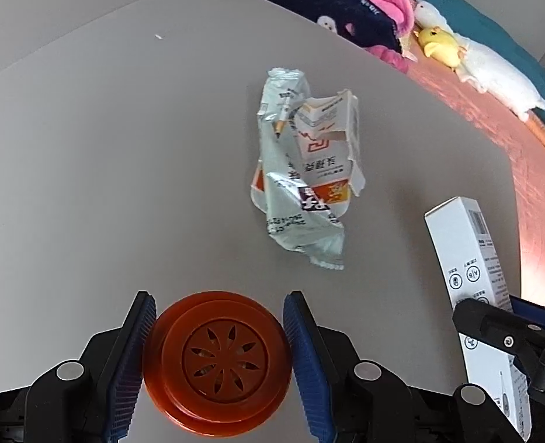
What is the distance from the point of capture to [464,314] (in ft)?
0.521

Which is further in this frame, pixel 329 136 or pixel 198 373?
pixel 329 136

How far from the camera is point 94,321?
6.14 inches

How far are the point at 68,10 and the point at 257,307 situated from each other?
31.2 centimetres

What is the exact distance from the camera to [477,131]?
1.370 feet

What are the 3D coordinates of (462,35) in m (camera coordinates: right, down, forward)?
(0.934, -0.865, 1.377)

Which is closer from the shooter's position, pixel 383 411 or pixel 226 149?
pixel 383 411

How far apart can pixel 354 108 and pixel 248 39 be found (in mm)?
151

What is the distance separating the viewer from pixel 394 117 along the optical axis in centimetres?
34.6

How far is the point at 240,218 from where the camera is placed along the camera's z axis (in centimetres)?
21.8

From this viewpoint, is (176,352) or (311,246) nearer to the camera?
(176,352)

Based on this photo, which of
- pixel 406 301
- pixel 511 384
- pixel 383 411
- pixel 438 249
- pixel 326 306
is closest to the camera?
pixel 383 411

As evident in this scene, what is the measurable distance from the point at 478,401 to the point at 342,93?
0.814 ft

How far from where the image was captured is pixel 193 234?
20.1 cm

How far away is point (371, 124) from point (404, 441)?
0.304 meters

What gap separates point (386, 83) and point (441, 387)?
32.4 cm

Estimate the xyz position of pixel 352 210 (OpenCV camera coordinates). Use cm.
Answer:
(5.7, -0.8, 25.4)

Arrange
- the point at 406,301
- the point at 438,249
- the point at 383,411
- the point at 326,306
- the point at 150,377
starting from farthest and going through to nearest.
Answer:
the point at 406,301 > the point at 326,306 > the point at 438,249 > the point at 150,377 > the point at 383,411

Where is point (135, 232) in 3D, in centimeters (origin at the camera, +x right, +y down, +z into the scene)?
(-7.5, 0.6, 18.9)

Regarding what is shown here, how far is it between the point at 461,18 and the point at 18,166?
195.1 centimetres

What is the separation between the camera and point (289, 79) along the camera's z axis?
21.5cm

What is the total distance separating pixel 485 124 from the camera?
3.728 ft

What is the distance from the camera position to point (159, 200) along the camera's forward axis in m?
0.205
